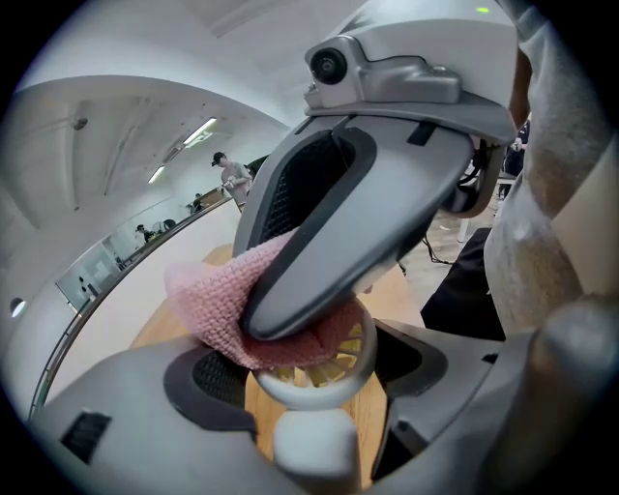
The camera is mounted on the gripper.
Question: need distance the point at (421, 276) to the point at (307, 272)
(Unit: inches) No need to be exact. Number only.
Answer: 65

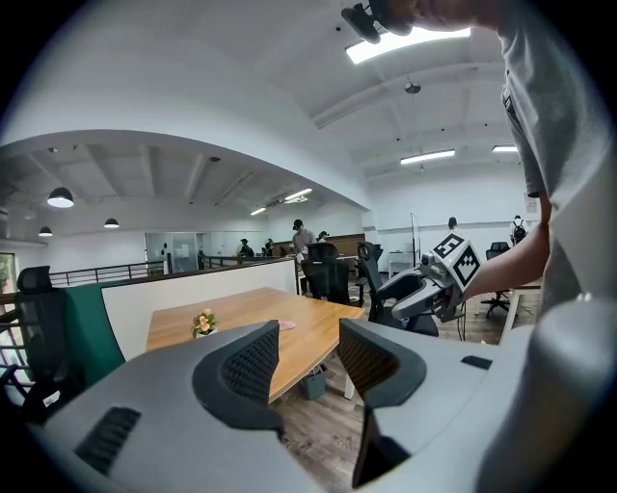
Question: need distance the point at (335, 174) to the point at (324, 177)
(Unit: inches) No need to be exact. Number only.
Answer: 20

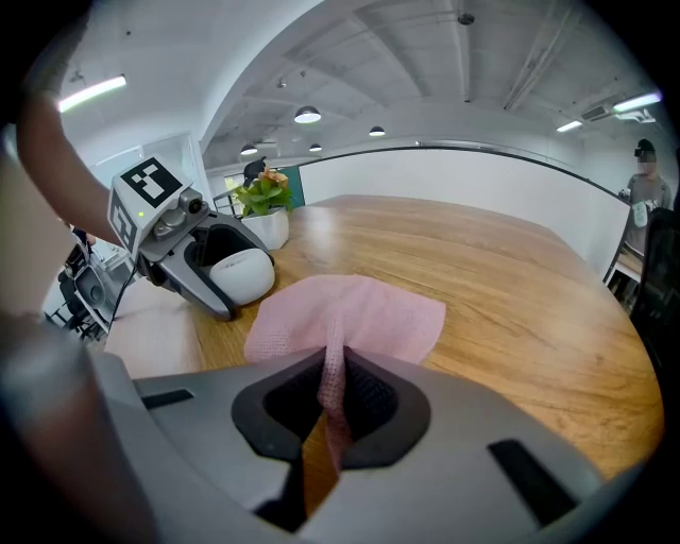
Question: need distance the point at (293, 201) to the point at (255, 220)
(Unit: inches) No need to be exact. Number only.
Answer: 42

